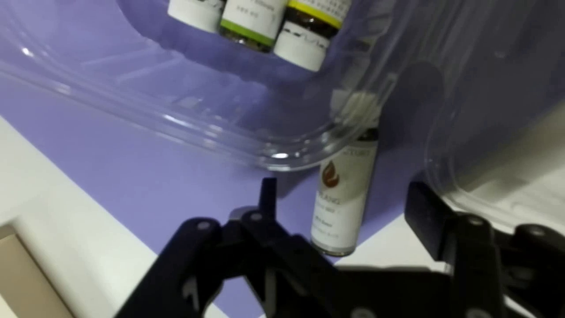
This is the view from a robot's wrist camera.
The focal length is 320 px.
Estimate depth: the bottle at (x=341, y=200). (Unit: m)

0.160

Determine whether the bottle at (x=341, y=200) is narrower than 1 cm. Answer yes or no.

No.

